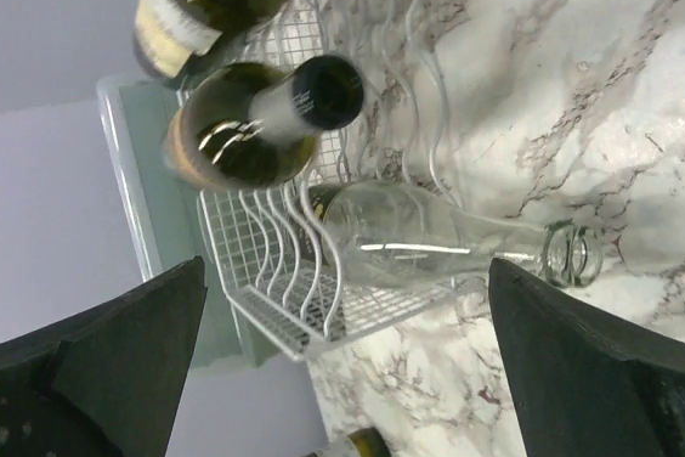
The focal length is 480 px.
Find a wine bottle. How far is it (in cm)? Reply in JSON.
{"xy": [247, 129], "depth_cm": 23.9}
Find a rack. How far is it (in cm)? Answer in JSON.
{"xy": [271, 285], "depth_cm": 40.3}
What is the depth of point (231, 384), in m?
0.820
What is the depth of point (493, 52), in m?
0.289
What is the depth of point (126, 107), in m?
0.563
